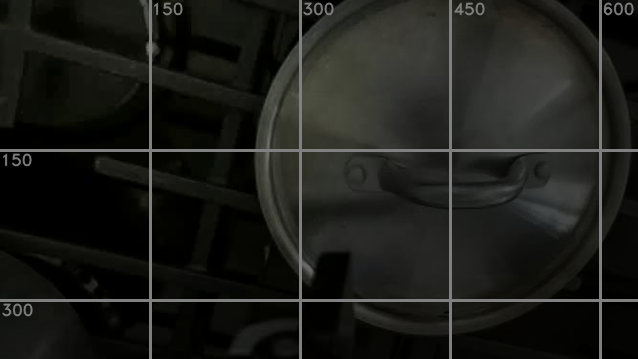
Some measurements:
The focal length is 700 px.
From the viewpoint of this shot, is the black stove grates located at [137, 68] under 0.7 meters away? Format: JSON {"answer": true}
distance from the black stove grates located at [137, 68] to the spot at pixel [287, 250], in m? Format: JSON {"answer_m": 0.113}
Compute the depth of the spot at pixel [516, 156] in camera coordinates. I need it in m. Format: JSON {"answer_m": 0.348}
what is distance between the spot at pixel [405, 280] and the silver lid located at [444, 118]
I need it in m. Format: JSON {"answer_m": 0.092}
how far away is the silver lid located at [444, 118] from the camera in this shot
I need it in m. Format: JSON {"answer_m": 0.346}
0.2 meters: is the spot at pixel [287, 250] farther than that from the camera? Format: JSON {"answer": true}
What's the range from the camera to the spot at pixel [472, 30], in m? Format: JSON {"answer_m": 0.336}
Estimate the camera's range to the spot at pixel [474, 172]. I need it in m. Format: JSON {"answer_m": 0.353}
